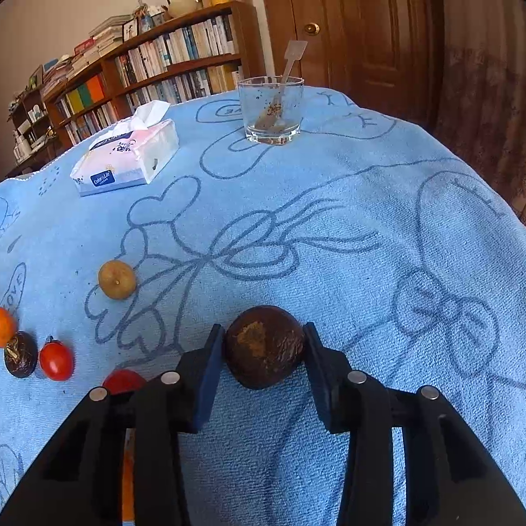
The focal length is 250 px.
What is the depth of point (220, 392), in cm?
11.1
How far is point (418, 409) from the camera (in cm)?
5.8
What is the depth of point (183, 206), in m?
0.203
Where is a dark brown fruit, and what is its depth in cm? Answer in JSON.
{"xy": [263, 345], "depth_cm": 10.2}
